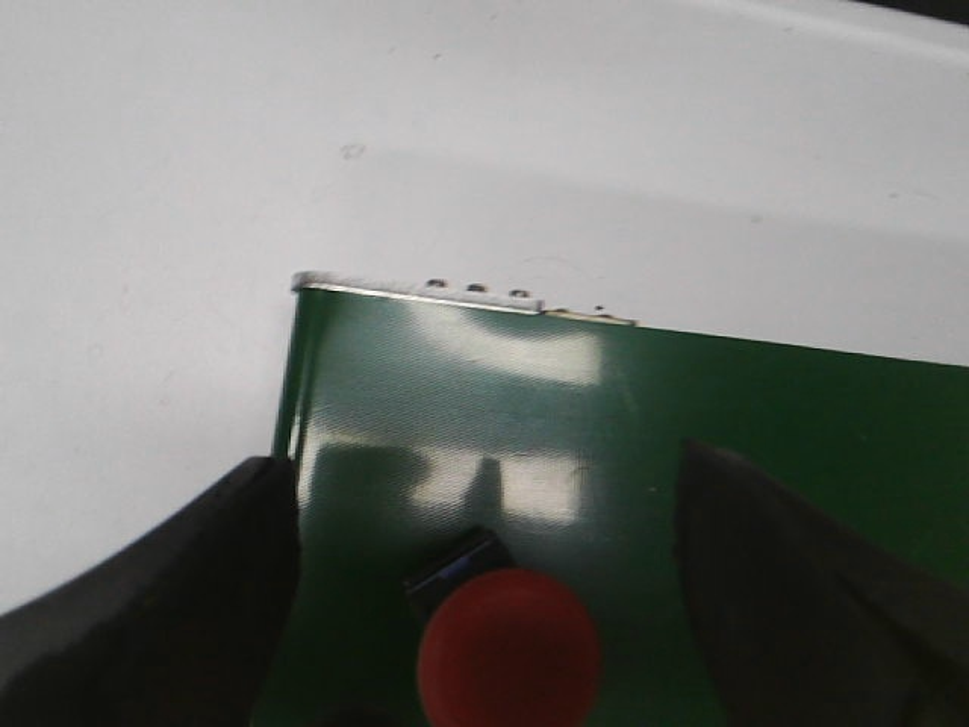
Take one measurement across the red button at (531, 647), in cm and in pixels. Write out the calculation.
Real size ~ 4.1 cm
Endpoints: (421, 647), (598, 647)
Apparent size = 598 - 421 = 177 px
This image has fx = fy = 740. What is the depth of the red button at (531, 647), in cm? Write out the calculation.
Distance from the camera = focal length * real size / apparent size = 740 * 4.1 / 177 = 17.1 cm
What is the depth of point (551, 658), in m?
0.17
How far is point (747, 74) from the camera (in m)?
0.35
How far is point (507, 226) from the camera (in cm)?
32.1
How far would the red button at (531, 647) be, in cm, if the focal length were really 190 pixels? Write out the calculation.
Distance from the camera = focal length * real size / apparent size = 190 * 4.1 / 177 = 4.4 cm
